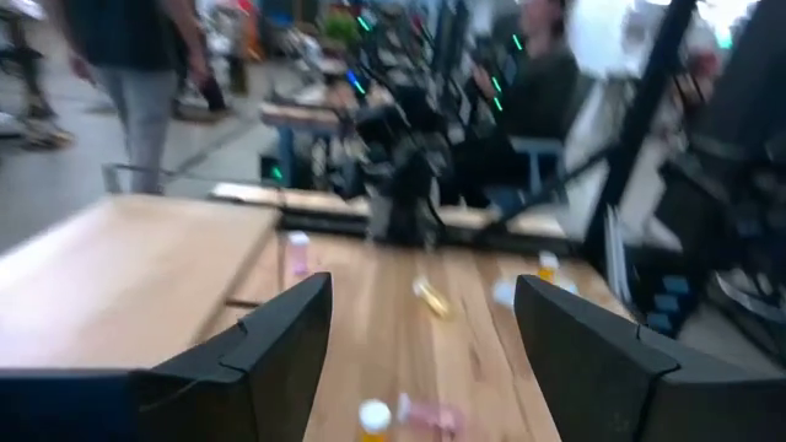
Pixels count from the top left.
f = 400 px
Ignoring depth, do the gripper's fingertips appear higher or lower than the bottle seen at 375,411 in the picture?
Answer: higher
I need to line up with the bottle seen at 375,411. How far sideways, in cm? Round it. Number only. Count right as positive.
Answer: -3
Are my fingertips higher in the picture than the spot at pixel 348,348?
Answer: yes
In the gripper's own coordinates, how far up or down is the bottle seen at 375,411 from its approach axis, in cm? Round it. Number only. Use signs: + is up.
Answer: -21
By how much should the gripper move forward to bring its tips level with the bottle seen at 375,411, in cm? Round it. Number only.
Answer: 17
